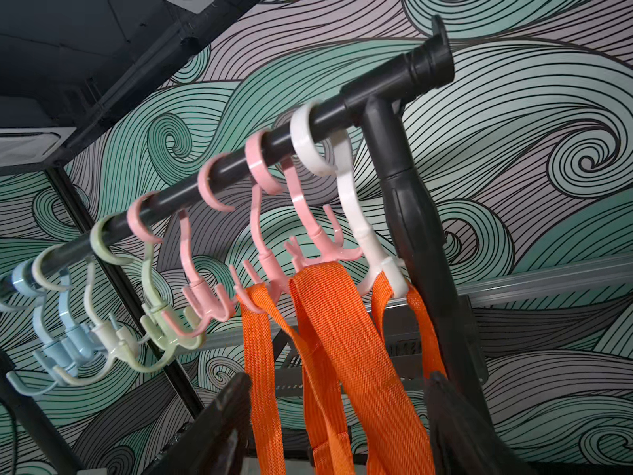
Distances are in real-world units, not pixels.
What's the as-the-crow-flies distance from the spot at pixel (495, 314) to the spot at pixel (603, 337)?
16 centimetres.

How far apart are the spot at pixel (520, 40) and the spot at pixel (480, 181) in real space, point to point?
18 centimetres.

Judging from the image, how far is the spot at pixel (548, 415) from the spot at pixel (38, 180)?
128 centimetres.

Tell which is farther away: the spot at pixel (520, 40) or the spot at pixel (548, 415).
The spot at pixel (548, 415).

